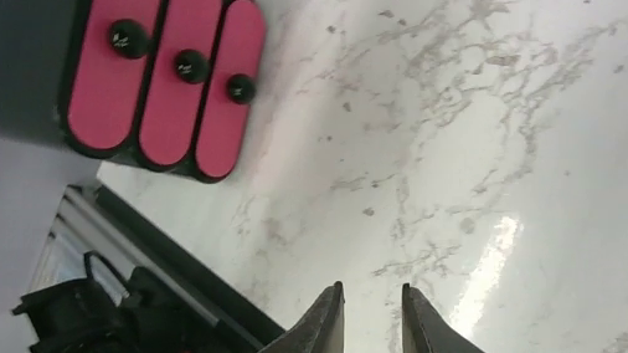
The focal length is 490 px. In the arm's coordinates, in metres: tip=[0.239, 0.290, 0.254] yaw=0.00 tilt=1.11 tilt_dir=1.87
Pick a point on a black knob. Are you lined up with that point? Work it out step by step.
Black knob: pixel (129, 41)
Going straight down, the gripper lands at: (540, 303)
Offset right in the image ≈ -0.267 m
Offset up in the image ≈ 0.204 m
Image right, in the arm's axes = (cos(yaw), sin(yaw)) = (cos(0.00), sin(0.00)) = (1.000, 0.000)
Image up, in the arm's axes = (-sin(yaw), cos(yaw)) = (0.000, 1.000)
Move = offset right × image right + offset up × image up = -0.267 × (1.000, 0.000) + 0.204 × (0.000, 1.000) = (-0.267, 0.204) m
Goal = tip + move = (0.239, 0.290) + (-0.267, 0.204) = (-0.028, 0.494) m
Distance to move = √((-0.267)² + 0.204²) = 0.336 m
Lined up (within 0.02 m)? 0.336 ≥ 0.02, so no
